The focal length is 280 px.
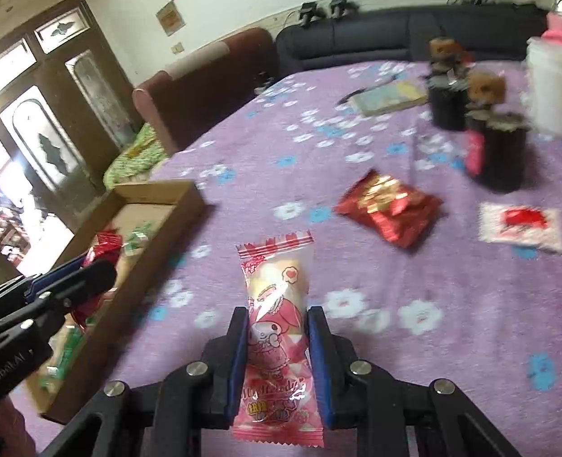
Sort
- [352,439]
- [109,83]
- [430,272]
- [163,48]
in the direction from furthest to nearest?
[109,83] → [163,48] → [430,272] → [352,439]

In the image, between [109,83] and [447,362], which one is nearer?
[447,362]

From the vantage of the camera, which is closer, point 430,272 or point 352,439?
point 352,439

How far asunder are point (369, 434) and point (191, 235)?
27.1 cm

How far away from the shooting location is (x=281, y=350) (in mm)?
102

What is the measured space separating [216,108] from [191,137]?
21.8 centimetres

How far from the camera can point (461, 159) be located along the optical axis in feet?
0.715

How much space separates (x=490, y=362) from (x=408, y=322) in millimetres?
59

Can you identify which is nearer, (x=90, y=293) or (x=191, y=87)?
(x=90, y=293)

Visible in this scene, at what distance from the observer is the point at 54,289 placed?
4.26 inches

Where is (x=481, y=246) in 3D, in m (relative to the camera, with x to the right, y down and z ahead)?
(0.140, 0.011, 0.157)

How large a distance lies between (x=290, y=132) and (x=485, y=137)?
275mm

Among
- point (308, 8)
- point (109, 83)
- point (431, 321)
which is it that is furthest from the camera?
point (109, 83)

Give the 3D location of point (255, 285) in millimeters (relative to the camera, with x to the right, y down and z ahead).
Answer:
(-11, 25, 121)

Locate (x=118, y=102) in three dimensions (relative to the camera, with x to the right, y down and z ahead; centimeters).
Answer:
(-192.2, -152.6, 265.0)

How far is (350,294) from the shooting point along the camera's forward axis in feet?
0.574

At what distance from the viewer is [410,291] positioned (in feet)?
0.521

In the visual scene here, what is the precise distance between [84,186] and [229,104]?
7.260ft

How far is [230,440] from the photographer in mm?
128

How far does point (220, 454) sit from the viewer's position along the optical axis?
0.121 metres

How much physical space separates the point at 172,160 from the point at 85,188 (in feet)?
9.562

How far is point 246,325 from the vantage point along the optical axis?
0.104 metres

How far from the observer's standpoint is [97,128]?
251.6 cm
